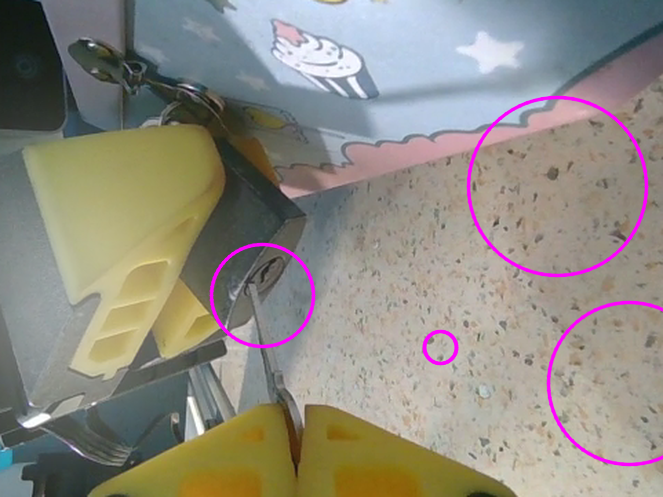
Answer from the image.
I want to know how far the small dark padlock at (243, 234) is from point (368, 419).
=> 0.139 meters.
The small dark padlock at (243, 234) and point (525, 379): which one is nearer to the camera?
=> The small dark padlock at (243, 234).
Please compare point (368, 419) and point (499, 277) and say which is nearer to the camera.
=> Point (499, 277).
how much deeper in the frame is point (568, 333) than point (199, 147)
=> 0.025 meters.
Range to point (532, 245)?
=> 0.139 meters.
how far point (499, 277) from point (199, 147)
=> 0.090 meters.
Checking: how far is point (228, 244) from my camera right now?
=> 0.107 meters.
